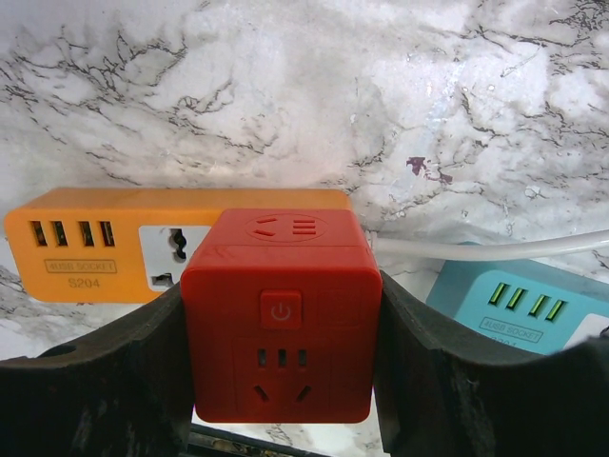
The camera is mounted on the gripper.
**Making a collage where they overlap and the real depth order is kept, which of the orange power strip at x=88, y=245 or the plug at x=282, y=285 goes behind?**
The orange power strip

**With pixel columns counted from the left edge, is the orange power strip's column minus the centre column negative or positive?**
Negative

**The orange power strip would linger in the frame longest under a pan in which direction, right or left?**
Left

